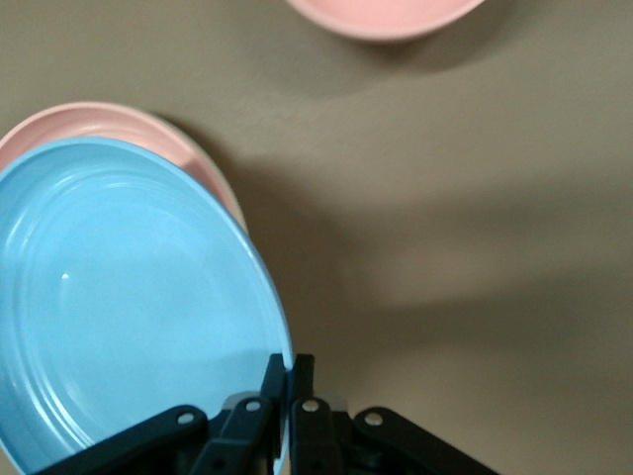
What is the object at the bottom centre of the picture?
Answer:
A black robot gripper
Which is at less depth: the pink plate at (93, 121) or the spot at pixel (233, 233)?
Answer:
the spot at pixel (233, 233)
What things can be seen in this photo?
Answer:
A blue plate, two pink dishes, a black gripper
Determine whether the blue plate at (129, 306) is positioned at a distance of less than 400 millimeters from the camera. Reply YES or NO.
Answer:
YES
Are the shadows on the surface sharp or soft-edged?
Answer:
Soft-edged
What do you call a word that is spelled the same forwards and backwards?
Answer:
It is called a palindrome.
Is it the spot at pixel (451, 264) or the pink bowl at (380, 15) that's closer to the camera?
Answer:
the pink bowl at (380, 15)
